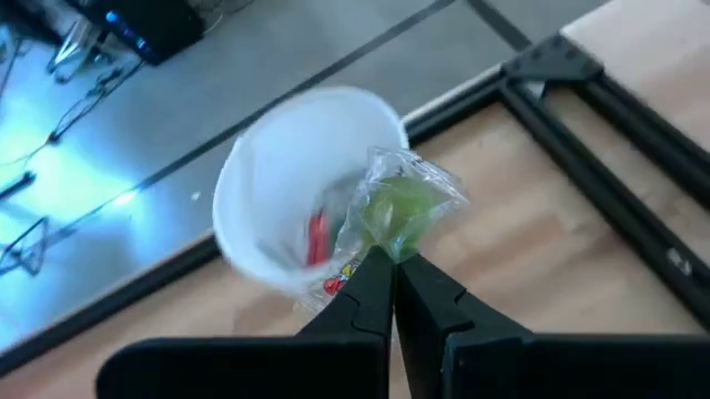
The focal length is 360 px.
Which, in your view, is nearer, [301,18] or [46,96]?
[301,18]

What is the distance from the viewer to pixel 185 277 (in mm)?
397

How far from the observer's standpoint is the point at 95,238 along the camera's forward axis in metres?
1.934

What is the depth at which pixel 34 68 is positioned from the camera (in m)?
3.447

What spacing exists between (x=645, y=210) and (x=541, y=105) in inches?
4.57

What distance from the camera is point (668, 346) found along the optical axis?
1.36 inches

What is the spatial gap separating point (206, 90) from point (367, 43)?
1.050 meters

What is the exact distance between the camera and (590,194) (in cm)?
27.4

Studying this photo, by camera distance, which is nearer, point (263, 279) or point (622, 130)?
point (263, 279)

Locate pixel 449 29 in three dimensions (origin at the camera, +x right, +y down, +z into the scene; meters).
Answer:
(0.400, -0.782, 1.650)

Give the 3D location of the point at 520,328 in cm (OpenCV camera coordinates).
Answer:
(2.6, 2.2, 6.0)

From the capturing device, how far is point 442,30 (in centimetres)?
166.4

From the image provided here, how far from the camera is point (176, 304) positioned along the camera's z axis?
385mm

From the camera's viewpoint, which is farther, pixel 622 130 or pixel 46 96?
pixel 46 96

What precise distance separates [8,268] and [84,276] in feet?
2.364

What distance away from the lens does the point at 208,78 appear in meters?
2.246

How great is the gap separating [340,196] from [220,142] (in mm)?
1746

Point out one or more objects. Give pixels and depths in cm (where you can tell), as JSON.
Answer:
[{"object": "clear wrapper", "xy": [402, 208]}, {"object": "white cup", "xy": [291, 188], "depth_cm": 32.8}]
